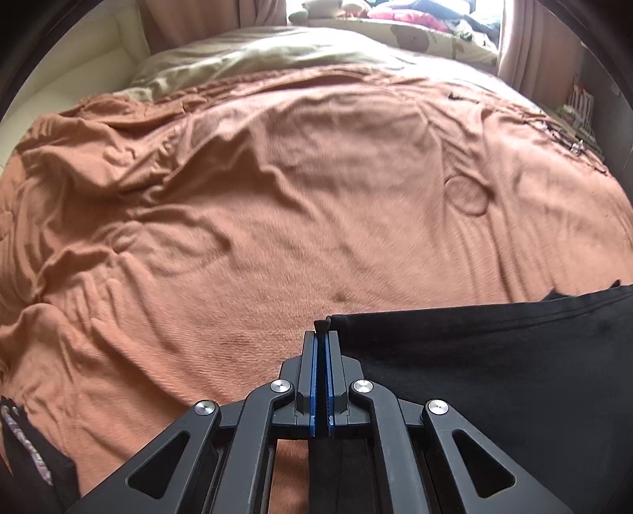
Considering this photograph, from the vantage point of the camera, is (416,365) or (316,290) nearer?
(416,365)

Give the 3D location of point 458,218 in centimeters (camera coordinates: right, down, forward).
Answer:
(13.1, -5.1, 19.5)

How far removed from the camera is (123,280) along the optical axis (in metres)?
0.184

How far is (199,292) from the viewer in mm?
172

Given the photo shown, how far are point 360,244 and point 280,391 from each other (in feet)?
0.442

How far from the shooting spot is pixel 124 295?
17.5cm

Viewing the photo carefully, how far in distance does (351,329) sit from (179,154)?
0.954 feet

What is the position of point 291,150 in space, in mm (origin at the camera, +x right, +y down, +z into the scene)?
(-28, -133, 239)

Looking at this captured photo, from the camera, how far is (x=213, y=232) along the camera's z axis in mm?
203

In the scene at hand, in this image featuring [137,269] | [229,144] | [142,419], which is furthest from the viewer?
[229,144]

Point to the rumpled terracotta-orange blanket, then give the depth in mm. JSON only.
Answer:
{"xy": [276, 197], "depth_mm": 217}

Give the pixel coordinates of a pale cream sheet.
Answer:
[237,59]

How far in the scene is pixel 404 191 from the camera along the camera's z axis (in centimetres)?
21.1

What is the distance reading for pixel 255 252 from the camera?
0.188 metres

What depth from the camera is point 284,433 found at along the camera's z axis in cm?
6.5

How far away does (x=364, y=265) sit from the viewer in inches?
6.96

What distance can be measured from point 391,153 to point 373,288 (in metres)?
0.162

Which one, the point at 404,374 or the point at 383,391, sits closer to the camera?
the point at 383,391

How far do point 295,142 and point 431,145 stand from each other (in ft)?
0.521
